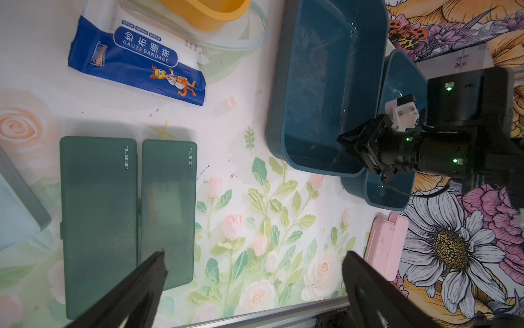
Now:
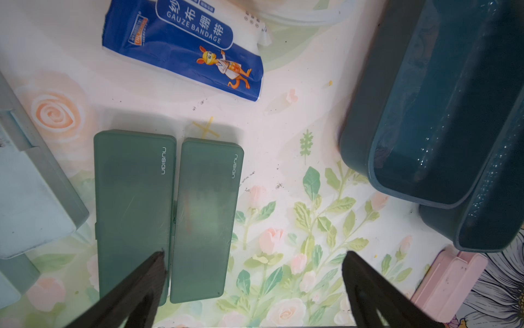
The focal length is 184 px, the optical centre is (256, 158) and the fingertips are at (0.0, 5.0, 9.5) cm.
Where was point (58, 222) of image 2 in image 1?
[21, 225]
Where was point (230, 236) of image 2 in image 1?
[194, 223]
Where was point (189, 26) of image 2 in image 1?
[142, 51]
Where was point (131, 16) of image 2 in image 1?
[92, 44]
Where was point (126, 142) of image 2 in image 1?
[90, 144]
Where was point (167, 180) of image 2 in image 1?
[130, 177]
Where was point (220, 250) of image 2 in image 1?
[186, 236]
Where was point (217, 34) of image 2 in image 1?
[165, 55]
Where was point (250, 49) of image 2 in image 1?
[192, 66]
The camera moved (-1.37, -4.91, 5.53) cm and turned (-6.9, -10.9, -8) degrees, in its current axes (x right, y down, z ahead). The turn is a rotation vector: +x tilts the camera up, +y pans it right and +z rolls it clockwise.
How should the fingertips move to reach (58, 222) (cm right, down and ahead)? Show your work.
Match in image 1: (21, 225)
Lens distortion: small
With the camera's turn undone = (21, 225) rotated by (6.9, 10.9, 8) degrees = (96, 167)
Parallax in y = 167 - 222 = -55 px
Pixels from centre = 167 - 158 = 9 px
Depth = (focal length · move down - pixels from centre · move ahead) / parallax = (184 · (-4.91) - 9 · 5.53) / (-55) = (-903.44 - 49.77) / (-55) = -953.21 / (-55) = 17.3 cm
Right of the camera ≈ -18.6 cm
Down from the camera ≈ 5.6 cm
Offset = (right, down, depth) - fingertips = (-18.6, 5.6, 17.3) - (0.0, 5.0, 9.5) = (-18.6, 0.6, 7.8) cm
Between the fingers? no
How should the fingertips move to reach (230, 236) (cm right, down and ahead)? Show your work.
Match in image 1: (194, 223)
Lens distortion: small
With the camera's turn undone = (194, 223) rotated by (6.9, 10.9, 8) degrees = (226, 191)
Parallax in y = 191 - 236 = -45 px
Pixels from centre = 191 - 158 = 33 px
Depth = (focal length · move down - pixels from centre · move ahead) / parallax = (184 · (-4.91) - 33 · 5.53) / (-45) = (-903.44 - 182.49) / (-45) = -1085.93 / (-45) = 24.1 cm
Right of the camera ≈ -3.3 cm
Down from the camera ≈ 9.4 cm
Offset = (right, down, depth) - fingertips = (-3.3, 9.4, 24.1) - (0.0, 5.0, 9.5) = (-3.3, 4.4, 14.6) cm
Between the fingers? no
